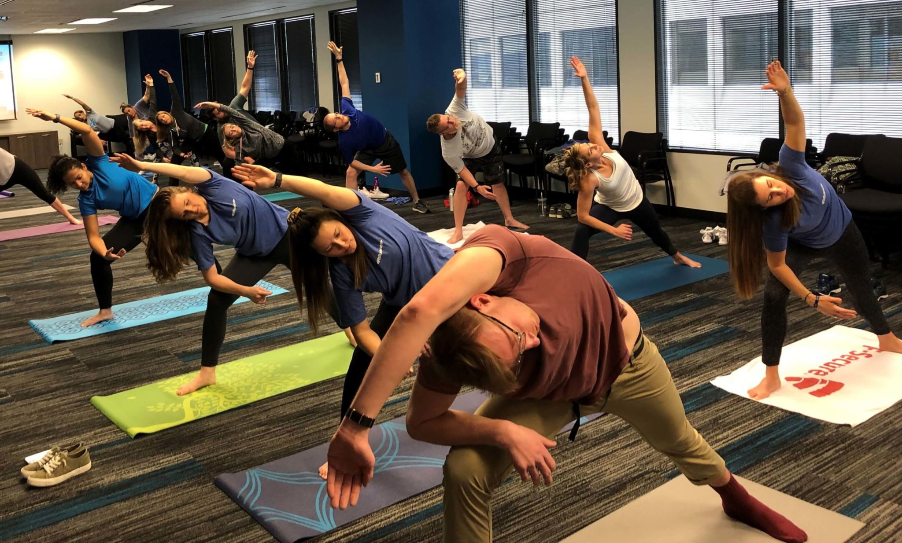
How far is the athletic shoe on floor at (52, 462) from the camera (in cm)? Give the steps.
Endpoints: (23, 477), (87, 449)
Physical span ~ 25.9 cm
Span in pixels = sqrt((87 - 23)**2 + (477 - 449)**2) = 70 px
Focal length ~ 820 px
Distance = focal length * physical span / span in pixels = 820 * 25.9 / 70 = 303.4 cm
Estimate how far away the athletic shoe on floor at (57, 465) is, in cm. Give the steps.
Endpoints: (26, 479), (88, 451)
Physical span ~ 25.5 cm
Span in pixels = sqrt((88 - 26)**2 + (479 - 451)**2) = 68 px
Distance = focal length * physical span / span in pixels = 820 * 25.5 / 68 = 307.5 cm
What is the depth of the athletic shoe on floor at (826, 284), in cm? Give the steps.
Endpoints: (814, 289), (841, 289)
Physical span ~ 15.7 cm
Span in pixels = 841 - 814 = 27 px
Distance = focal length * physical span / span in pixels = 820 * 15.7 / 27 = 476.8 cm
